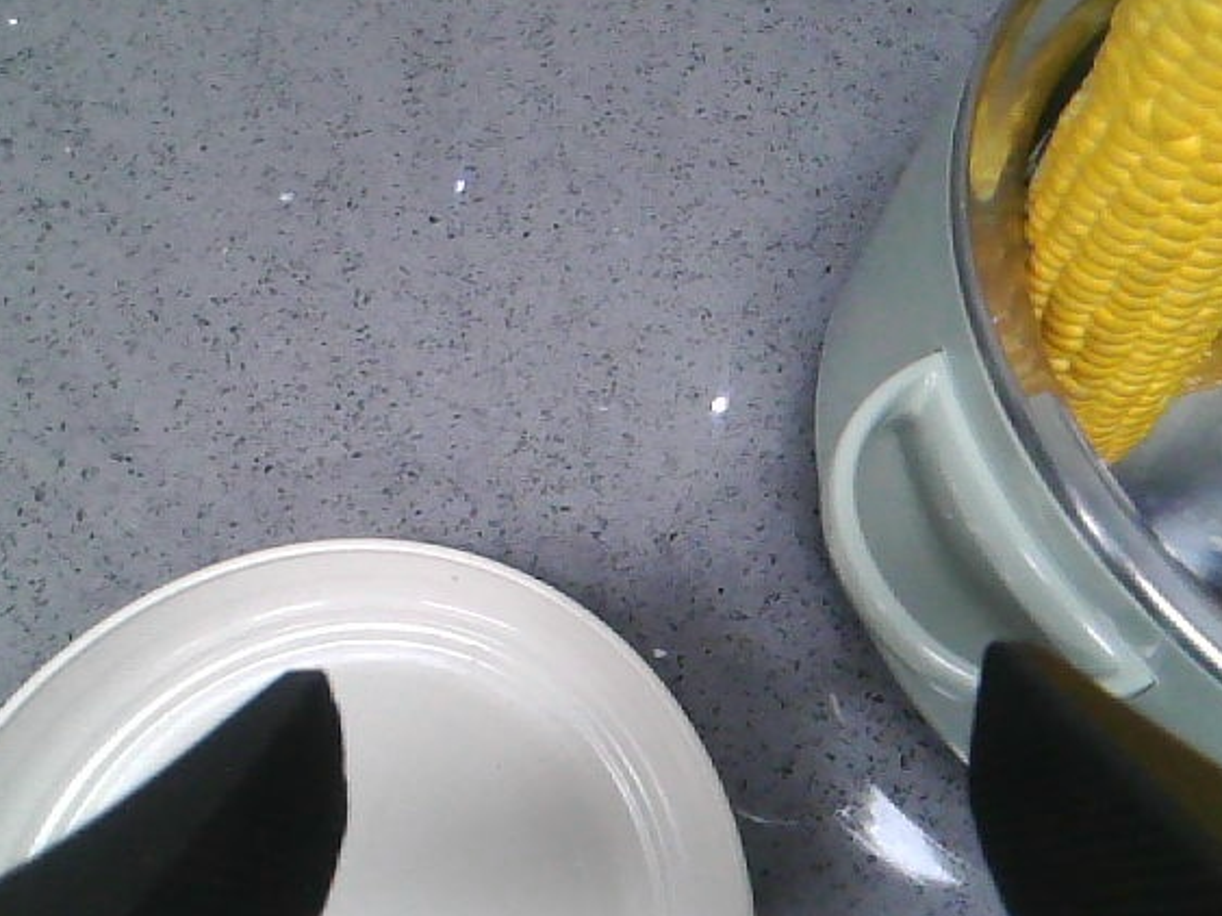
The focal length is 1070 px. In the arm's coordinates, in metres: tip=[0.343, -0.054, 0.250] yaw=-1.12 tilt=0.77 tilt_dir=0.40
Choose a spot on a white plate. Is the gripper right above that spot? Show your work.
White plate: at (543, 864)
Spot straight below the gripper: (601, 822)
Offset right in the image ≈ -0.014 m
Offset up in the image ≈ -0.010 m
Image right, in the arm's axes = (cos(yaw), sin(yaw)) = (cos(-1.12), sin(-1.12)) = (0.436, -0.900)
Image up, in the arm's axes = (-sin(yaw), cos(yaw)) = (0.900, 0.436)
Move = offset right × image right + offset up × image up = -0.014 × (0.436, -0.900) + (-0.010) × (0.900, 0.436) = (-0.015, 0.008) m
Target = tip + move = (0.343, -0.054) + (-0.015, 0.008) = (0.328, -0.046) m
Distance to move = √((-0.015)² + 0.008²) = 0.017 m
Lined up (within 0.02 m)? 0.017 < 0.02, so yes
